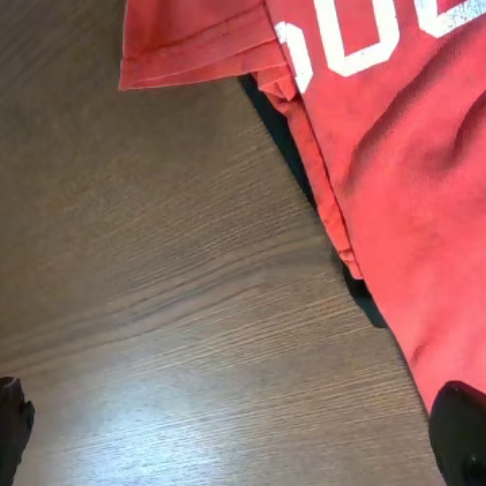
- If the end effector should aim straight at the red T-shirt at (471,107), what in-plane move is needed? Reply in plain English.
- Depth aside, aligning with the red T-shirt at (471,107) needs a move of 92 millimeters to the right and 49 millimeters up.
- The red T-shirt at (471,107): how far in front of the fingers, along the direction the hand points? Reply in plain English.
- In the gripper's forward direction, the gap from the tips to the red T-shirt at (471,107) measures 102 millimeters.
